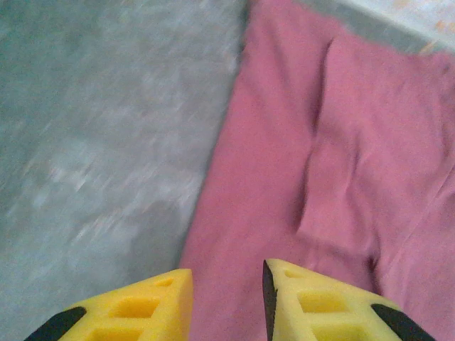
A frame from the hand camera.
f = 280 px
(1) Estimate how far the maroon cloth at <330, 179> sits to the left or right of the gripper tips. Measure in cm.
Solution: right: 8 cm
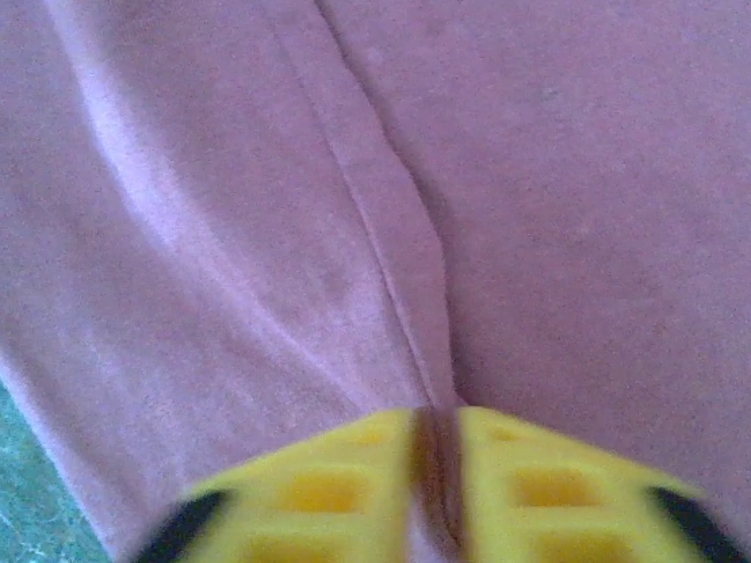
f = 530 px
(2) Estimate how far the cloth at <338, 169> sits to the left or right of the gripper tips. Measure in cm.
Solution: left: 2 cm
